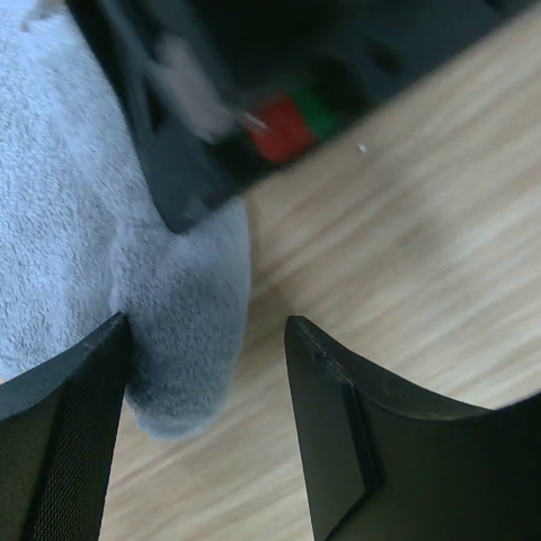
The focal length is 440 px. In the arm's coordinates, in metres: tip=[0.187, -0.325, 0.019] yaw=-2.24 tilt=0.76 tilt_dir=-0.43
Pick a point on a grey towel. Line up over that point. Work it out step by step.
Grey towel: pixel (11, 228)
Where the gripper would land: (212, 327)
Gap right in the image ≈ -0.071 m
Gap up in the image ≈ 0.033 m
Image right, in the arm's axes = (cos(yaw), sin(yaw)) = (cos(-2.24), sin(-2.24)) = (-0.620, -0.784)
Image up, in the arm's axes = (-sin(yaw), cos(yaw)) = (0.784, -0.620)
Move = gap right × image right + gap up × image up = -0.071 × (-0.620, -0.784) + 0.033 × (0.784, -0.620) = (0.070, 0.035) m
Goal = tip + move = (0.187, -0.325) + (0.070, 0.035) = (0.257, -0.290) m
Distance to move = √(0.070² + 0.035²) = 0.078 m
Lined up already (within 0.02 m)? 0.078 ≥ 0.02, so no
